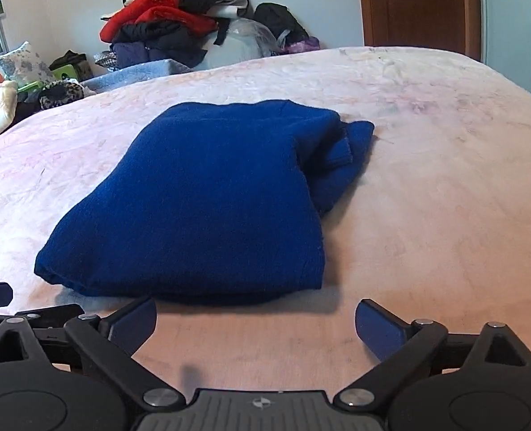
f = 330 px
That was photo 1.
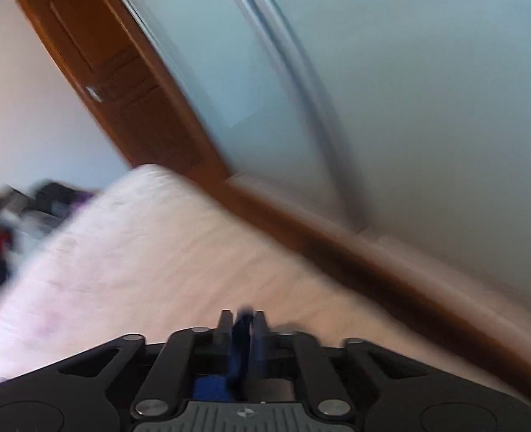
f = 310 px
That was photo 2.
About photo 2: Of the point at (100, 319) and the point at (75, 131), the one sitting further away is the point at (75, 131).
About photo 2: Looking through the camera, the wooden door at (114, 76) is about one thousand nine hundred millimetres away.
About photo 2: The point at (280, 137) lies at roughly seven hundred forty-four millimetres from the camera.
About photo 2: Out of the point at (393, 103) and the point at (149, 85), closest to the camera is the point at (393, 103).
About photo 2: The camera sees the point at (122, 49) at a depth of one thousand eight hundred seventy-four millimetres.
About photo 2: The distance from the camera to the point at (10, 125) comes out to one thousand five hundred eighty-nine millimetres.
